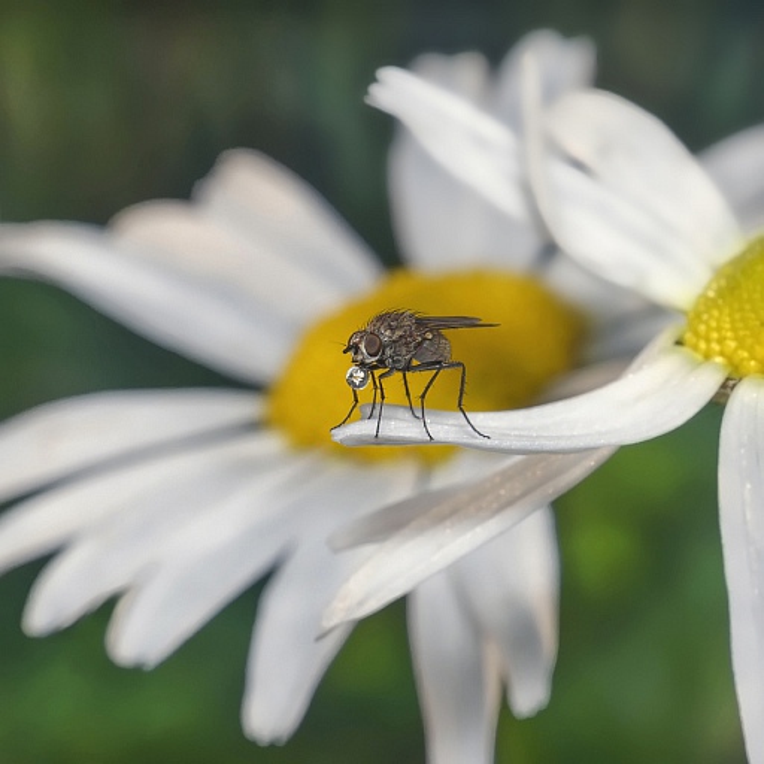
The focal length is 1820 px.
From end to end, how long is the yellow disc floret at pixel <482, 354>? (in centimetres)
2 centimetres.

